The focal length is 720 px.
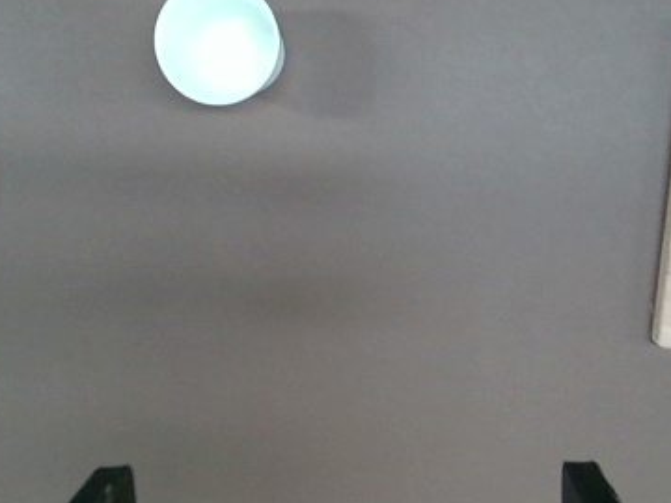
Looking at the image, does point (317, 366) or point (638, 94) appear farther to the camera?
point (317, 366)

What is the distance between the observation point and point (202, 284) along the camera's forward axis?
55.2cm

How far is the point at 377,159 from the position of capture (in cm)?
52.2

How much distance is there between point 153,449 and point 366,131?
29.6 centimetres

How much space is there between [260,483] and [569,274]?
28.7cm

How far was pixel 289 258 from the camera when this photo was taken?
0.54 m

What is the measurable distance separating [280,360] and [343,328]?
5.4cm

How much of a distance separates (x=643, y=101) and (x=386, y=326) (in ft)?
0.82

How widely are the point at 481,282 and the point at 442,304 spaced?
0.03 meters

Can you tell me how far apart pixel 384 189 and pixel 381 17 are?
12.3cm

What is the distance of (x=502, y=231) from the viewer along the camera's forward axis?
0.52 meters

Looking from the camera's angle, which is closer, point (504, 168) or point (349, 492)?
point (504, 168)

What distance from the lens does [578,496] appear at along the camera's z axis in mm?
132

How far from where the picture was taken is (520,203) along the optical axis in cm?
51.6

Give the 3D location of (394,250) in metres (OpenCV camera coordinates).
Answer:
(0.044, -0.001, 0.532)

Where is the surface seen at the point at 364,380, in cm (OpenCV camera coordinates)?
(2.3, 9.8, 55.3)

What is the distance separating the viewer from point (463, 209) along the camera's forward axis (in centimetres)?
52.2

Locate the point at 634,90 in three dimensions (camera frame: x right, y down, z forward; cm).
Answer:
(21.4, -11.5, 49.3)

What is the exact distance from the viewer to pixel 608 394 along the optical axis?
53.4 centimetres

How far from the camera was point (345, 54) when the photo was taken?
0.51 meters

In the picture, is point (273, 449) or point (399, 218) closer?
point (399, 218)
